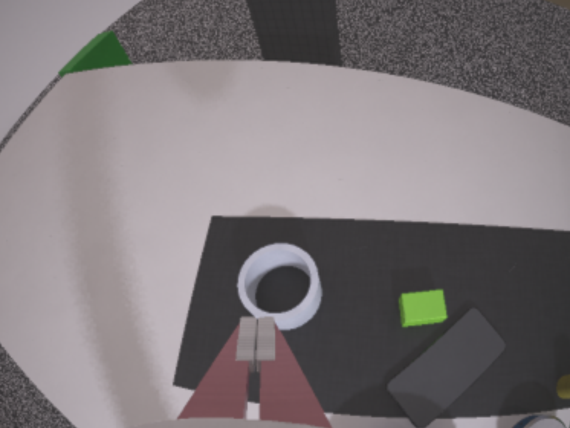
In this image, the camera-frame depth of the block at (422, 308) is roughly 33.5 cm.
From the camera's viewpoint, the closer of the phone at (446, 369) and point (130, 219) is the phone at (446, 369).
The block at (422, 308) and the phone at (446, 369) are 7.7 cm apart.
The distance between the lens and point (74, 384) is 37.4 cm.
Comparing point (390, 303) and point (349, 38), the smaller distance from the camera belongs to point (390, 303).
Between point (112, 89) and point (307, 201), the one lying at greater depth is point (112, 89).
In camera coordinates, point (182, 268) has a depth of 44.5 cm.
